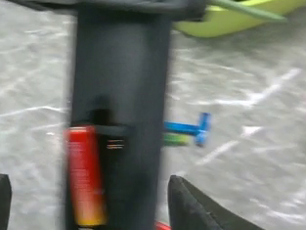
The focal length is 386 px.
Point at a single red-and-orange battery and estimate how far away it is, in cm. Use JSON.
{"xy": [85, 169], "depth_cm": 16.0}
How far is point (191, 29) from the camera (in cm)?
52.3
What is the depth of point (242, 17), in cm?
48.9
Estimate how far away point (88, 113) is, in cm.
16.3
